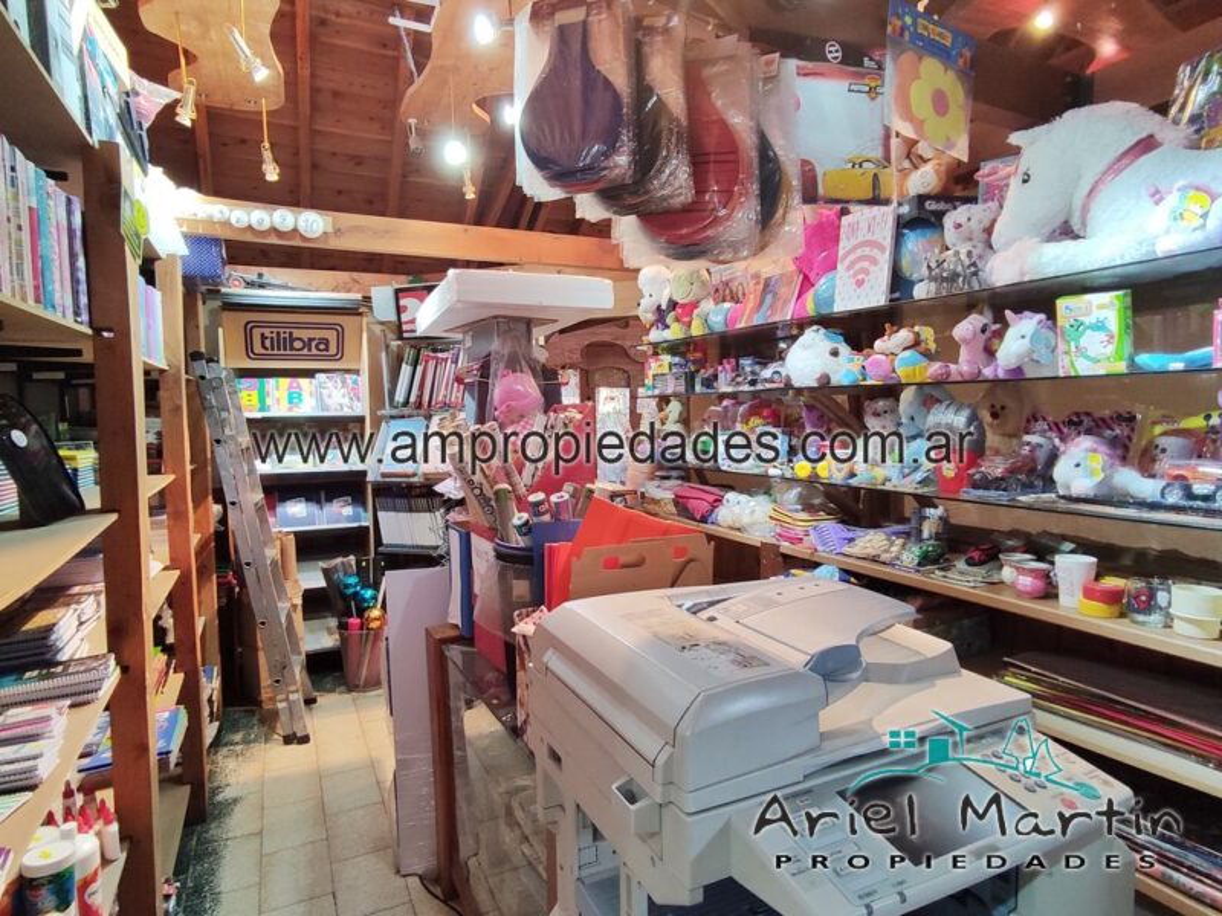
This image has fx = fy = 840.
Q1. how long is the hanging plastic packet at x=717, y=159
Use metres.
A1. 0.386

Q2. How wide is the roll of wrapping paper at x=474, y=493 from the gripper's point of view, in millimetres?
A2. 47

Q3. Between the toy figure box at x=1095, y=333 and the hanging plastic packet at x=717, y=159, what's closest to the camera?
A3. hanging plastic packet

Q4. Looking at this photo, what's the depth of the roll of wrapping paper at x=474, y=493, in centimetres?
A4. 204.7

